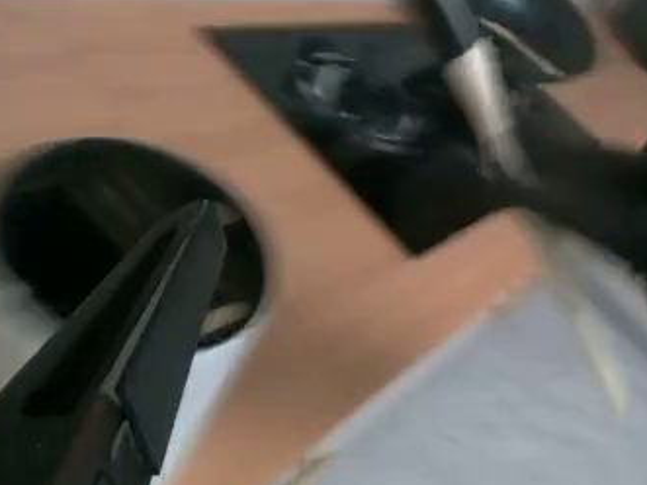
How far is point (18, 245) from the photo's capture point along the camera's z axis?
0.278 meters

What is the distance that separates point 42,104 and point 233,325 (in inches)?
16.42

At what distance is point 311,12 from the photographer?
1.011 meters

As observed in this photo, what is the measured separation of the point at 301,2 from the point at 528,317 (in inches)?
54.77

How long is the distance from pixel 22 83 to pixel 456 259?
487 mm

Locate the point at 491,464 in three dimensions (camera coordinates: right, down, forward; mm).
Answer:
(435, 577, 1595)

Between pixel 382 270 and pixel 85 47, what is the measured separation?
386 millimetres

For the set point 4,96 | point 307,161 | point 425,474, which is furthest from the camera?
point 425,474

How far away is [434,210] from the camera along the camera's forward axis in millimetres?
802

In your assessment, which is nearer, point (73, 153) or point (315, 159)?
point (73, 153)

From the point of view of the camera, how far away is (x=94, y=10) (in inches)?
29.32

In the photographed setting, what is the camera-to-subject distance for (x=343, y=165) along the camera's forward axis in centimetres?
77.2

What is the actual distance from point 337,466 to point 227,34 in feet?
3.133

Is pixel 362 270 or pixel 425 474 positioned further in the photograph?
pixel 425 474

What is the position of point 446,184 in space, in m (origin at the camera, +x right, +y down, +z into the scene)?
(0.168, -0.078, 0.850)

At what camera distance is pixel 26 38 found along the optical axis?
66.3 cm

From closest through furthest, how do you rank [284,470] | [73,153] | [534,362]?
[73,153] < [284,470] < [534,362]

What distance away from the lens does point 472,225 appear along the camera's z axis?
824mm

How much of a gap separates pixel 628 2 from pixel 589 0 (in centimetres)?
11.1

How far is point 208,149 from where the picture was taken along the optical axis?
677 millimetres

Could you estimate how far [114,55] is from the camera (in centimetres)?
70.9

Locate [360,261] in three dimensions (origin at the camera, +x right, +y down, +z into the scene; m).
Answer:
(0.041, 0.020, 0.673)

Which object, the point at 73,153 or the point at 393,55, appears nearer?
the point at 73,153
